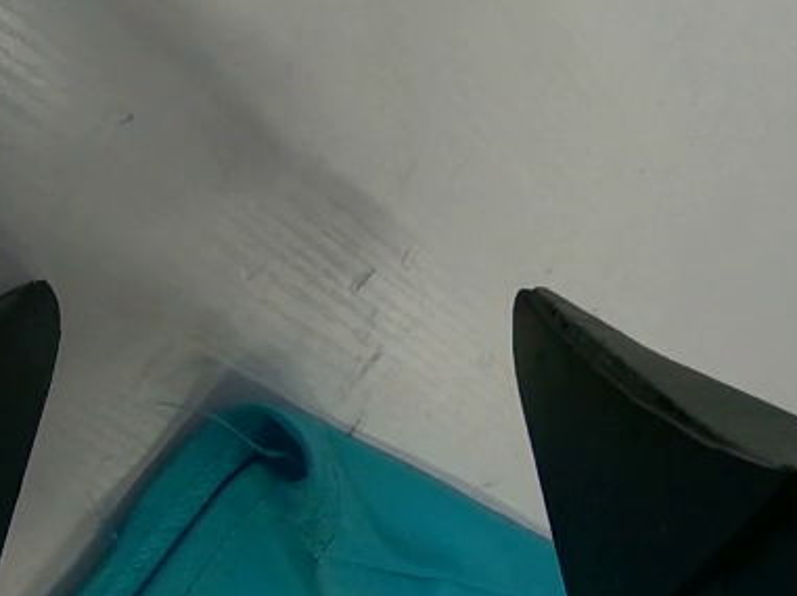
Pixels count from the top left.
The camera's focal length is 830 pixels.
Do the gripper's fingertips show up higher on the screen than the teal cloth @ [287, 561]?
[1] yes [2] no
1
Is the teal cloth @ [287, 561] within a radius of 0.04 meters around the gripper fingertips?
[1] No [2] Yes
1
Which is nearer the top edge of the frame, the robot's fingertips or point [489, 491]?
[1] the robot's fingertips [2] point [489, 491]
1
